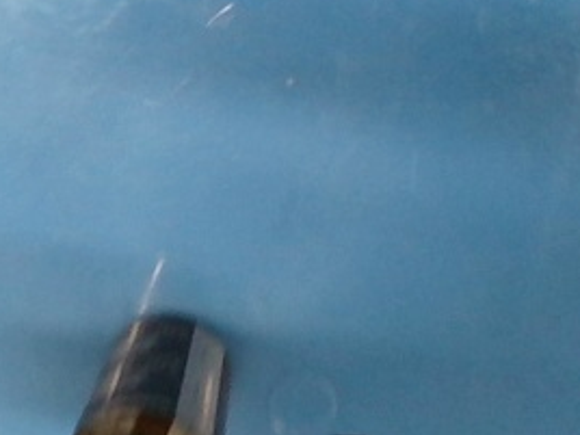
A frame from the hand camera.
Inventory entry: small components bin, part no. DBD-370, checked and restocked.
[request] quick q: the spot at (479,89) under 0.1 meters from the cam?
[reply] No
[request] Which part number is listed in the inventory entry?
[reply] DBD-370
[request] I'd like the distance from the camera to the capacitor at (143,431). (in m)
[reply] 0.149
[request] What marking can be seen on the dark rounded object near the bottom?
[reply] A pale silvery stripe along its side
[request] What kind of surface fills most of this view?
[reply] It is a plain blue surface with a few small light marks.
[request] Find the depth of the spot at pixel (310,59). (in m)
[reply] 0.178
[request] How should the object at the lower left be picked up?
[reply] Gently, by the sides of its body
